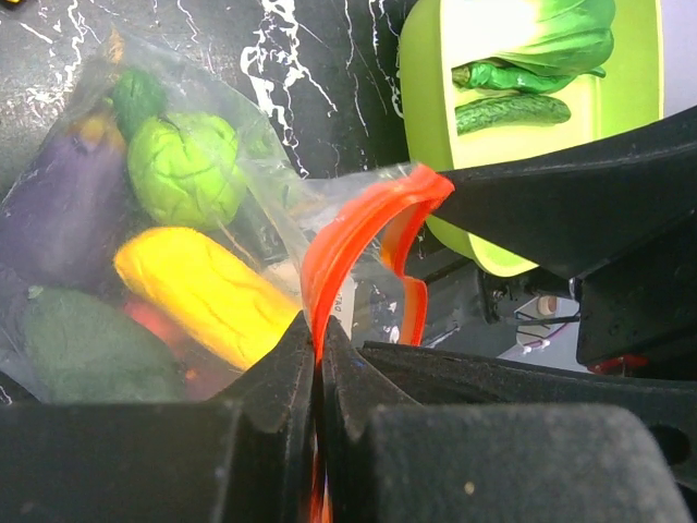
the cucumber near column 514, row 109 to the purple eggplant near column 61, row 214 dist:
426mm
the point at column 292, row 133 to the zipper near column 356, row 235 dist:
277mm
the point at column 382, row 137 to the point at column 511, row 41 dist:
147mm
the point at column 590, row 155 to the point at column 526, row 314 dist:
474mm
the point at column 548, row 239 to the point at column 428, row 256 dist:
311mm
